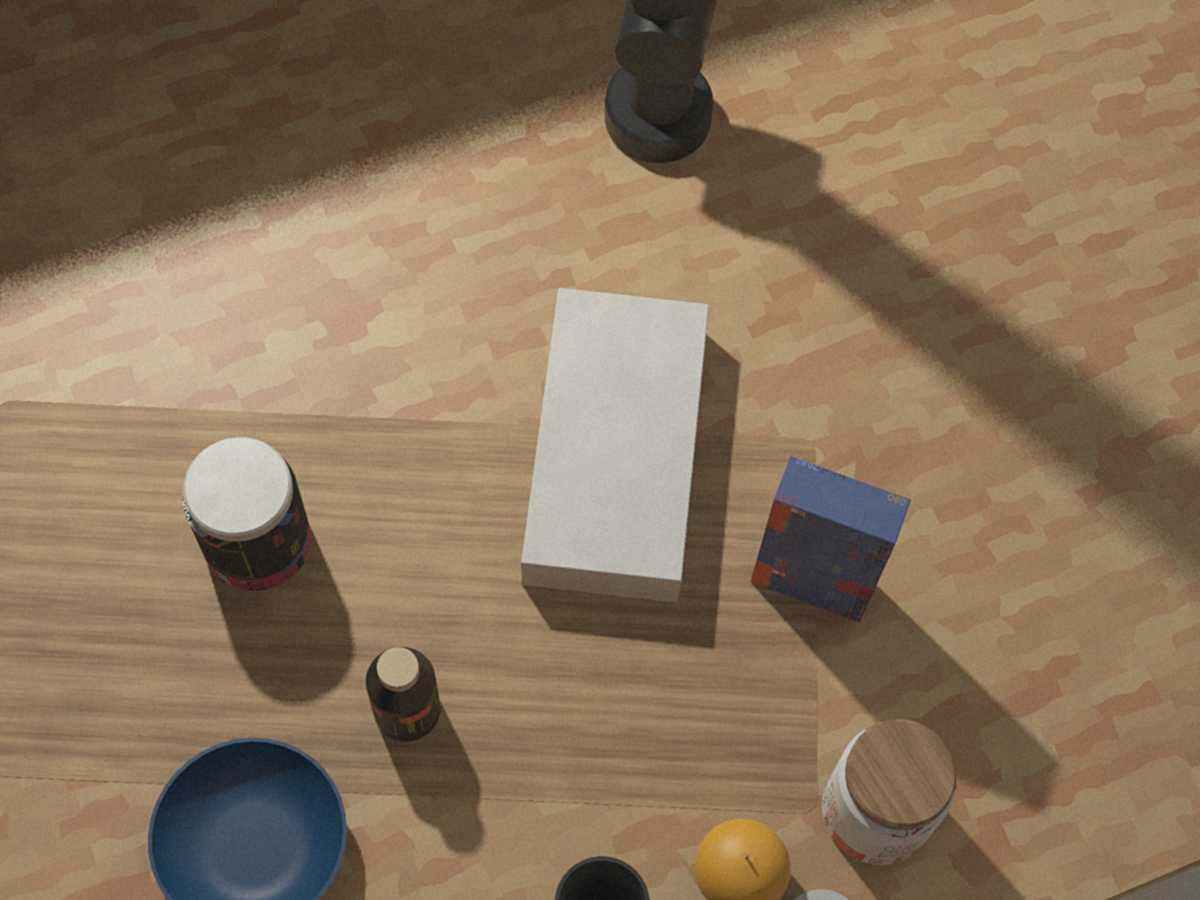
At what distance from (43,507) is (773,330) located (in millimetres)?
629

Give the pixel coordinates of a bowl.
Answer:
(247, 825)

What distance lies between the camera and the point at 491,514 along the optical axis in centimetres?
161.3

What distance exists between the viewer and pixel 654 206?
1.736 metres

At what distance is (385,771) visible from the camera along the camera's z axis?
1.524 metres

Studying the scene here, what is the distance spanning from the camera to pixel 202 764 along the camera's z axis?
1.494m

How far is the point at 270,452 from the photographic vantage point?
1.499 m

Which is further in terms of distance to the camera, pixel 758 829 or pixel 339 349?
pixel 339 349

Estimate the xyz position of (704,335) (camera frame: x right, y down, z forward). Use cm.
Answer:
(8.7, -9.5, 162.7)

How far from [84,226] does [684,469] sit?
576 mm

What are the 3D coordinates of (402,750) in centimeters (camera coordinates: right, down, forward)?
(-15.4, 23.5, 153.1)

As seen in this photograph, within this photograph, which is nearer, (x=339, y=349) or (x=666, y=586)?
(x=666, y=586)

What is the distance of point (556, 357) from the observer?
161.5cm

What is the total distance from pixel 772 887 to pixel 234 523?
1.585ft

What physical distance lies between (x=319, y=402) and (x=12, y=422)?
0.255m

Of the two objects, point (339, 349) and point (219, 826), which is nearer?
point (219, 826)

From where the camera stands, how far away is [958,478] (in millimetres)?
1638

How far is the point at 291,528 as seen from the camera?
151.1cm
